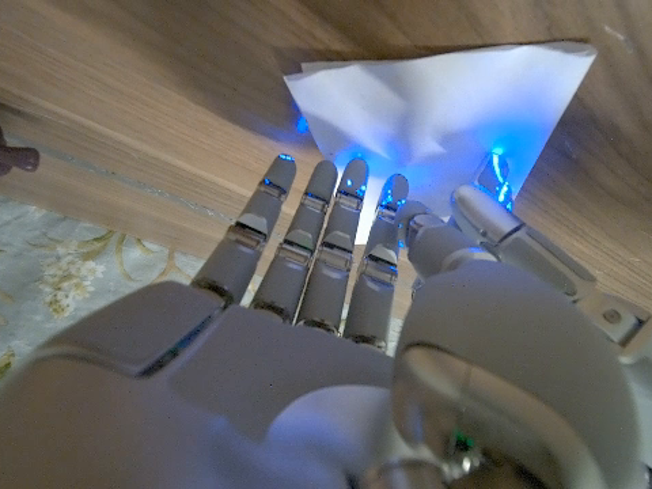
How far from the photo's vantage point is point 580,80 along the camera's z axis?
0.11 metres

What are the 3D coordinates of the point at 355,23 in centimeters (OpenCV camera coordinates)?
(1.1, -7.2, 11.0)

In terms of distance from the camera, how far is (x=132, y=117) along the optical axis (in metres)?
0.20

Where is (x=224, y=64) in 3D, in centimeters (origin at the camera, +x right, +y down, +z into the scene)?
(-4.5, -7.4, 14.2)

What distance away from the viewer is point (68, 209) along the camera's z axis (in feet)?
1.44

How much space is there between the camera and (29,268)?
45.4 centimetres

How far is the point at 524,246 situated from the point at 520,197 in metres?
0.08

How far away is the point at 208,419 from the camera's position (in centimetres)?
5.2

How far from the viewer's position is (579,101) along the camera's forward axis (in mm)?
114

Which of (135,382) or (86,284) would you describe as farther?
(86,284)

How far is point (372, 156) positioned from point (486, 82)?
0.06m

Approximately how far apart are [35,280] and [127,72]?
17.47 inches

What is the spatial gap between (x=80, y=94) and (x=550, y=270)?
25.5 centimetres

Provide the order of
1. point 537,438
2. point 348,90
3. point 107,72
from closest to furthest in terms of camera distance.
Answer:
point 537,438
point 348,90
point 107,72

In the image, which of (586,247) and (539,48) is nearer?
(539,48)

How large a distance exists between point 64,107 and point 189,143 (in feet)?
0.25

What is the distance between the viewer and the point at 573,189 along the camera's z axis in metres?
0.16

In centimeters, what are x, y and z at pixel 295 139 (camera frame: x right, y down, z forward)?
(-1.7, -5.6, 17.9)

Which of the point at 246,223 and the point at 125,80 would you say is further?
the point at 125,80

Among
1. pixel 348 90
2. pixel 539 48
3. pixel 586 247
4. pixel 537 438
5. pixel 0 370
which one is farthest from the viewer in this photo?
pixel 0 370

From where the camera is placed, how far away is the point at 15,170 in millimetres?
340

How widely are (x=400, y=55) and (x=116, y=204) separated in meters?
0.37

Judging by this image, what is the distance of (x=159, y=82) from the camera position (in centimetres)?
16.2
